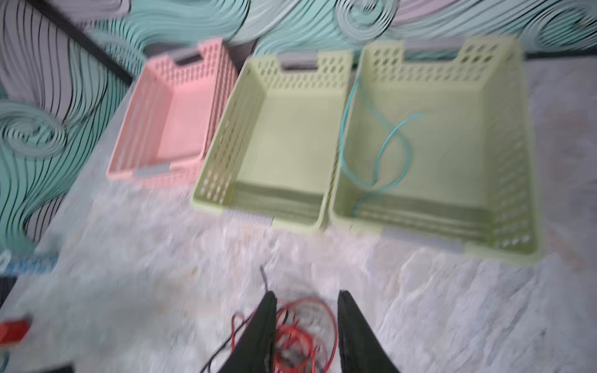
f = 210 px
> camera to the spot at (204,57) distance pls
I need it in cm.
48.9cm.
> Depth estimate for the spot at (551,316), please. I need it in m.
0.239m.
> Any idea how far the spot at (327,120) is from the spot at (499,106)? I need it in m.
0.258m.
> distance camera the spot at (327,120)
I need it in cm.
40.6cm.
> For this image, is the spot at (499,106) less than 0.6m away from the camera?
Yep.
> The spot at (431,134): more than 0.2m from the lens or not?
Yep.
